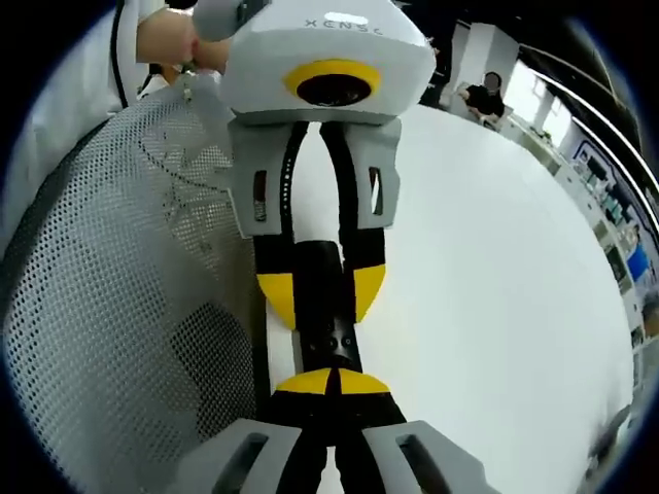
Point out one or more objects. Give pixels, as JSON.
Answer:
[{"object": "mesh basket", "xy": [112, 310]}]

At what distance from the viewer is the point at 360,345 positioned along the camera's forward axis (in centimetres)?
14.9

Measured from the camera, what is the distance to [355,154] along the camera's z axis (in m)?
0.111

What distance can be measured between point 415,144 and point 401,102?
0.343 metres

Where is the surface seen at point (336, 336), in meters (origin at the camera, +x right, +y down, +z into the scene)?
(0.003, 0.048, 0.138)

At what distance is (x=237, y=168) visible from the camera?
4.09 inches

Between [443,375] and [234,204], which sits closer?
[234,204]

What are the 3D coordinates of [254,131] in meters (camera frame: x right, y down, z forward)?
(-0.041, -0.071, 0.096)

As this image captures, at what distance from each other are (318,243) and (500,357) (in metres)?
0.202

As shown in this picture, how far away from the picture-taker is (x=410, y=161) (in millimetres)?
303

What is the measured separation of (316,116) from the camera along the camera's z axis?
91 millimetres

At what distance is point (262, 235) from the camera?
121 millimetres

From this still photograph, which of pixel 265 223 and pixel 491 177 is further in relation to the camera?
pixel 491 177

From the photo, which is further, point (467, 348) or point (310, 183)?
point (310, 183)

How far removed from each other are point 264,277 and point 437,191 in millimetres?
254

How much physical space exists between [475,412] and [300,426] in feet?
0.513

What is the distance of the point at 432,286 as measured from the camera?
0.181m

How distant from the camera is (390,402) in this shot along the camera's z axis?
71mm
